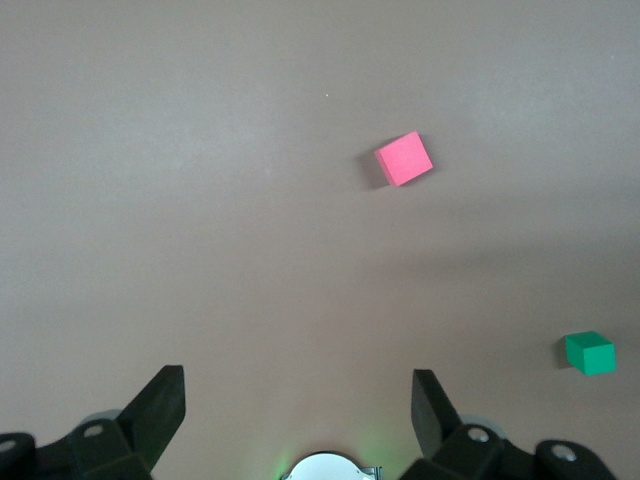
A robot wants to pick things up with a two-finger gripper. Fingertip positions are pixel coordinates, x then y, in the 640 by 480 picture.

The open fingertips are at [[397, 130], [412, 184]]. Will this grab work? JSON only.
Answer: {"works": true}

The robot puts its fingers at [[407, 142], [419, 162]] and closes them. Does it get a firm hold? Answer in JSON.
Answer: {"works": false, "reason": "too_narrow"}

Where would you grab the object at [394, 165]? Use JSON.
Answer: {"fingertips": [[395, 130], [410, 186]]}

